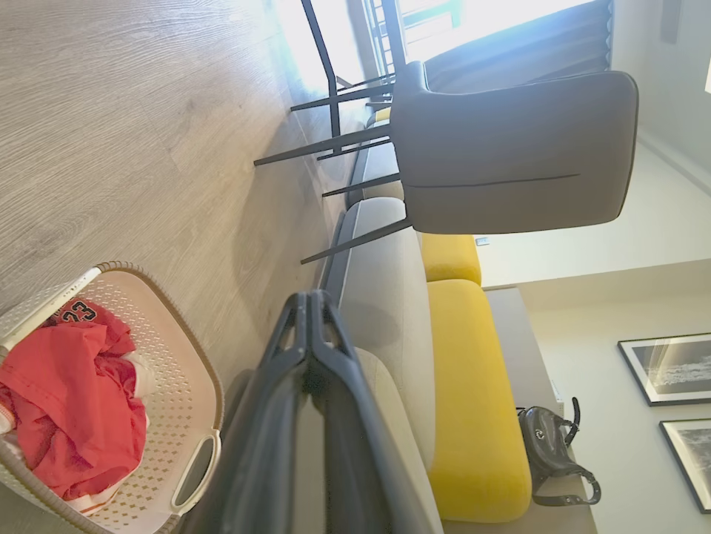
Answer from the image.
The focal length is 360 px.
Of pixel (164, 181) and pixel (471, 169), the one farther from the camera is pixel (471, 169).
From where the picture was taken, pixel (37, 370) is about 35.6 centimeters away.
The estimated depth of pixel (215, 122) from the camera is 87.7 centimeters.
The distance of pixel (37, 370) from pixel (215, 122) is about 71.2 centimeters.
